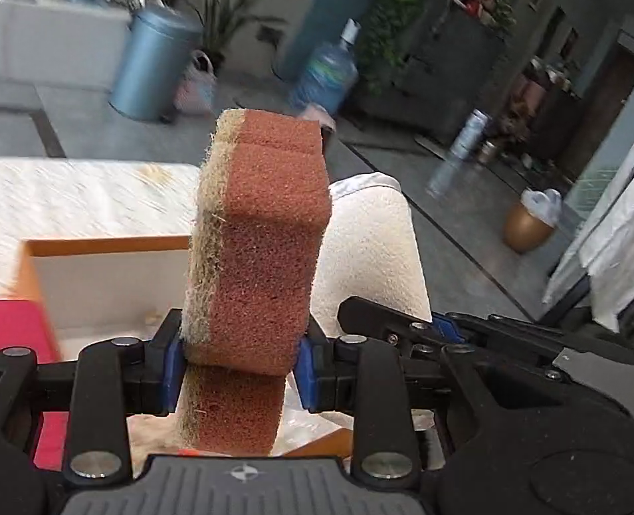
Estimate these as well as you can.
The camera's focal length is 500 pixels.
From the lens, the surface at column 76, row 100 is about 1.56 m away.
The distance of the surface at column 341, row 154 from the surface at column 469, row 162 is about 1.65 m.
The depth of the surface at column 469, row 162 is 3.64 m.
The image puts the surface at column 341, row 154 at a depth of 2.39 m.
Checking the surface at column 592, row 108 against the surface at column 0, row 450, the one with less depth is the surface at column 0, row 450.
